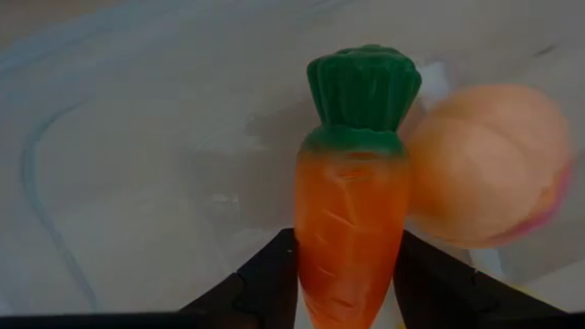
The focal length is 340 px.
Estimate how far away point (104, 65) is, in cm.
12.2
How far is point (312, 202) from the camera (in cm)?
8.6
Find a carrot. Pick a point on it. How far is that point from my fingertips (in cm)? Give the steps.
Where the fingertips would meet: at (345, 249), depth: about 11.0 cm
Carrot: at (352, 166), depth: about 8.0 cm
Ahead = object depth - fingertip depth = 8.0 - 11.0 = -3.0 cm
Right of the fingertips: about -0.1 cm
Down from the fingertips: about -2.5 cm
Straight-line distance = sqrt(ahead^2 + right^2 + down^2) = sqrt((-3.0)^2 + (-0.1)^2 + (-2.5)^2) = 3.9 cm
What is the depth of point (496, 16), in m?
0.128
